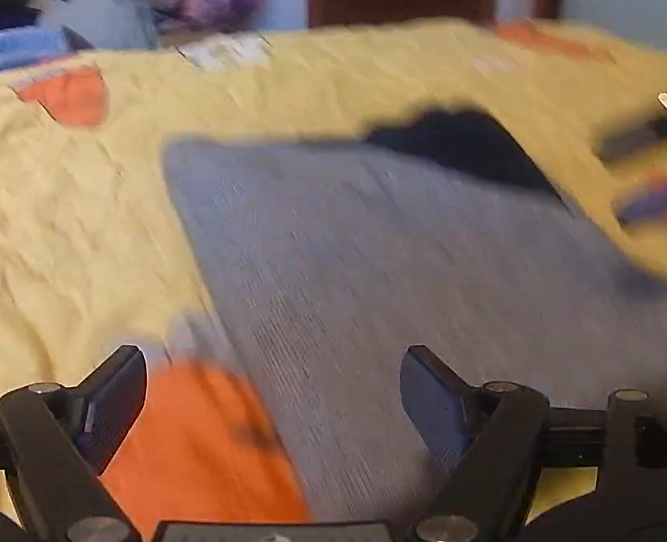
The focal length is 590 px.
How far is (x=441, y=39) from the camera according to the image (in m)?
0.681

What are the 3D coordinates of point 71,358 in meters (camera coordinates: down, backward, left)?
(0.041, -0.251, 0.117)

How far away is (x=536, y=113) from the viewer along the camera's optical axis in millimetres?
502

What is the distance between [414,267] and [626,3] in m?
1.266

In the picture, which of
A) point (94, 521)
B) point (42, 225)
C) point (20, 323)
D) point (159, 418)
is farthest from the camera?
point (42, 225)

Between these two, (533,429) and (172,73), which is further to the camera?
(172,73)

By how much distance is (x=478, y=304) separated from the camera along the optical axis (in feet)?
0.801

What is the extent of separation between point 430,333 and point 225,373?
86 mm

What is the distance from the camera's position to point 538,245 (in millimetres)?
273

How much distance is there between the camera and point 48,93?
507mm

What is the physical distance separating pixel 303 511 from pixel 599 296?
156 millimetres

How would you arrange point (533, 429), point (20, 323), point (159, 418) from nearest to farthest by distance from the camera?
point (533, 429) < point (159, 418) < point (20, 323)

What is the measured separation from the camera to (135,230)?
0.343 m

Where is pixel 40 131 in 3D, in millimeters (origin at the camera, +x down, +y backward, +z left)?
(-114, -446, 243)

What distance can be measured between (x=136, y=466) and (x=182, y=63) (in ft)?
1.598

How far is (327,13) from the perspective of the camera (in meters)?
2.288

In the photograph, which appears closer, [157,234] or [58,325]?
[58,325]

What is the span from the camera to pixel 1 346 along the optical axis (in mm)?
251

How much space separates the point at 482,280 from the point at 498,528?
0.643ft

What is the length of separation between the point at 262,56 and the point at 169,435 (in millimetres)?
473

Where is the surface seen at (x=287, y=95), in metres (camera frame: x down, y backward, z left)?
(-0.157, -0.521, 0.040)

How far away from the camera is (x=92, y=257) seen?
318 mm

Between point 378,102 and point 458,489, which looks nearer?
point 458,489
